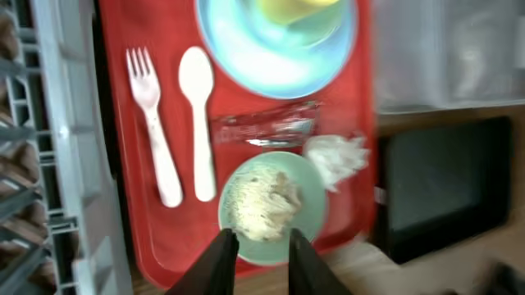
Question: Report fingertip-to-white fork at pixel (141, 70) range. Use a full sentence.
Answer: The gap from the gripper tips to the white fork is around 228 mm.

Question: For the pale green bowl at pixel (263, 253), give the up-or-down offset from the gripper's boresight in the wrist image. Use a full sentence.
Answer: In the wrist camera image, the vertical offset of the pale green bowl from the gripper's pointing line is 156 mm down.

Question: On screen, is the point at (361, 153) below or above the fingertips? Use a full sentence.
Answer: In the photo, the point at (361, 153) is above the fingertips.

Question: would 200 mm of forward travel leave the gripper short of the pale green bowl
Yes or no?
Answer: No

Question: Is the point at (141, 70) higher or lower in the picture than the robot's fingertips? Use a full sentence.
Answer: The point at (141, 70) is higher in the picture.

